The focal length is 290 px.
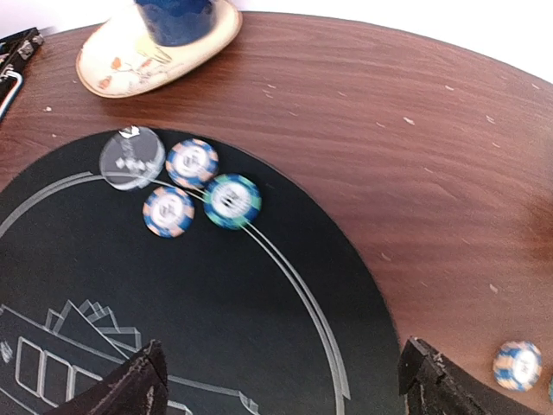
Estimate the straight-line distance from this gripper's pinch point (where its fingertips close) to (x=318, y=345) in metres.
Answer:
0.10

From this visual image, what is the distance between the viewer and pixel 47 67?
0.995 feet

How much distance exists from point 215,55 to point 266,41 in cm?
6.0

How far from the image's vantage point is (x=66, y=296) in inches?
7.54

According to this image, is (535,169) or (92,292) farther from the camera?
(535,169)

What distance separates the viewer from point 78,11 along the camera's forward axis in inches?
12.56

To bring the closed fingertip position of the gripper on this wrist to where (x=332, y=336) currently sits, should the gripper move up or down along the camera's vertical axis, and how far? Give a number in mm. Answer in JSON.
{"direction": "down", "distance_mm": 36}

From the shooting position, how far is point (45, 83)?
289mm

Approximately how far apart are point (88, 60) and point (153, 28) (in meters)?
0.10

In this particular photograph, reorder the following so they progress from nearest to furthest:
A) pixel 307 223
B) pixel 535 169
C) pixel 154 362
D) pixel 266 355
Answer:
pixel 154 362 < pixel 266 355 < pixel 307 223 < pixel 535 169

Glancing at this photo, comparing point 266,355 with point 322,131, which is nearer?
point 266,355

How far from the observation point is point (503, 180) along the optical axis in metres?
0.24

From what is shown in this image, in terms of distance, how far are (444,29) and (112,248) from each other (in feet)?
1.48

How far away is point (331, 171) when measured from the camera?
9.27 inches

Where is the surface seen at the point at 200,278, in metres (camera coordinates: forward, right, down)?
(0.201, -0.058, 0.053)

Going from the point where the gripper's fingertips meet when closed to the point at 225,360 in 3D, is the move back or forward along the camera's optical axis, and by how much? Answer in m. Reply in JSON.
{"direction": "forward", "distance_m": 0.088}

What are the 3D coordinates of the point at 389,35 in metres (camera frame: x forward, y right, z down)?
(0.308, 0.136, -0.212)

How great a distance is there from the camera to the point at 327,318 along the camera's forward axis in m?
0.19

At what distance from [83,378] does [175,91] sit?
277mm

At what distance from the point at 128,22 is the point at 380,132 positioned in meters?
0.34

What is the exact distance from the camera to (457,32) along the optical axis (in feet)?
0.97

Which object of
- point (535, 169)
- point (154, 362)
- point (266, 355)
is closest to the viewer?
point (154, 362)

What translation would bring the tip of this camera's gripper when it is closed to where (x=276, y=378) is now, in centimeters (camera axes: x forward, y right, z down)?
(8.4, -0.5, 6.3)

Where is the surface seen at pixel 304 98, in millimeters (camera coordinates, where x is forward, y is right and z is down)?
(264, 22, -100)

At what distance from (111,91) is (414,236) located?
0.31 metres

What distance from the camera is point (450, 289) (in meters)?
0.20

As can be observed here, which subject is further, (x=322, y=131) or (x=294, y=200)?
(x=322, y=131)
